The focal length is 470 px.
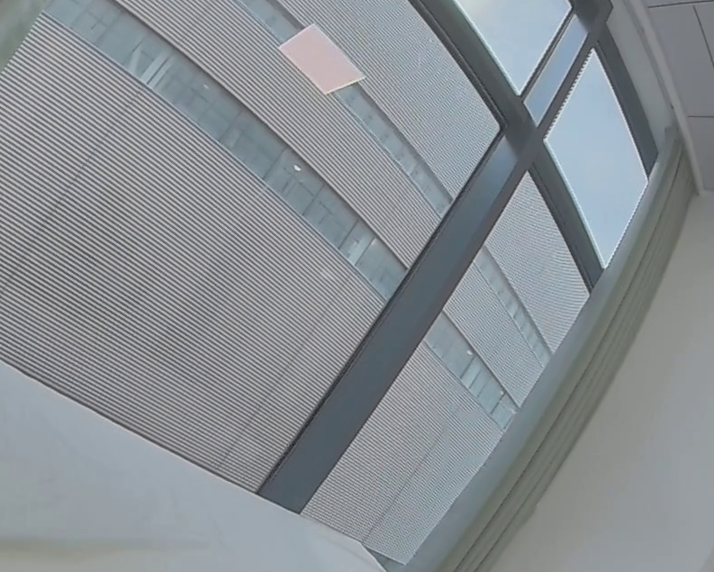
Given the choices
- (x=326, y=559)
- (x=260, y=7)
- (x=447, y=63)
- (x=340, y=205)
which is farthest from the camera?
(x=447, y=63)

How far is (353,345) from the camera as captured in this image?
1.541 meters

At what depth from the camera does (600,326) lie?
198.1 centimetres

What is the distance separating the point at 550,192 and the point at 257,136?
1.264m

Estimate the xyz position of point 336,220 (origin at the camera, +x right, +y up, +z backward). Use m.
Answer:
(-0.058, 0.196, -1.435)

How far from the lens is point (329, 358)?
4.908 feet

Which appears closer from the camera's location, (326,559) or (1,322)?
(1,322)

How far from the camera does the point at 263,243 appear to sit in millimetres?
1295

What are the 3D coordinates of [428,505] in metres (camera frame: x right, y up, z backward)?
(0.312, -0.836, -1.728)

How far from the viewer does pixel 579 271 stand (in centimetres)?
217.3

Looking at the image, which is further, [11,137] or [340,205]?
[340,205]

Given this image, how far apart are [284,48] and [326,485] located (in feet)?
4.254

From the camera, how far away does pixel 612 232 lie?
7.509 ft

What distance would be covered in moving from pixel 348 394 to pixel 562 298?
3.812ft

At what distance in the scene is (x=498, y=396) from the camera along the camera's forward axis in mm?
1894

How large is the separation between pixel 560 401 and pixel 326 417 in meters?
1.029

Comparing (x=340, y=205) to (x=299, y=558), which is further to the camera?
(x=340, y=205)

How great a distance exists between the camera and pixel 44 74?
89.6 centimetres

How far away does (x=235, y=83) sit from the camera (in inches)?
46.77

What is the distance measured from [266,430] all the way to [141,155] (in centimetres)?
86.9

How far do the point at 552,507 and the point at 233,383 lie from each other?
1537 millimetres

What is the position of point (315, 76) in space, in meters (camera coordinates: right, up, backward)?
(-0.093, 0.591, -1.317)

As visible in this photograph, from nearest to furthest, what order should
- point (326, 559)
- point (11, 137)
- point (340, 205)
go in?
point (11, 137)
point (326, 559)
point (340, 205)
